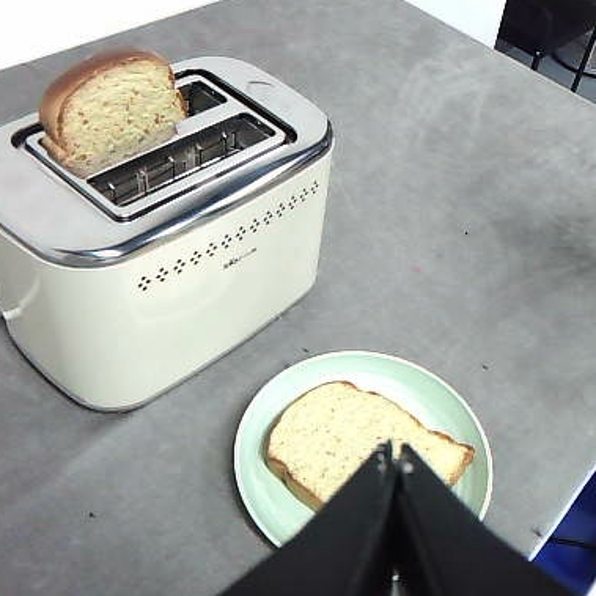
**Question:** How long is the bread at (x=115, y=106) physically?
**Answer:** 9.8 centimeters

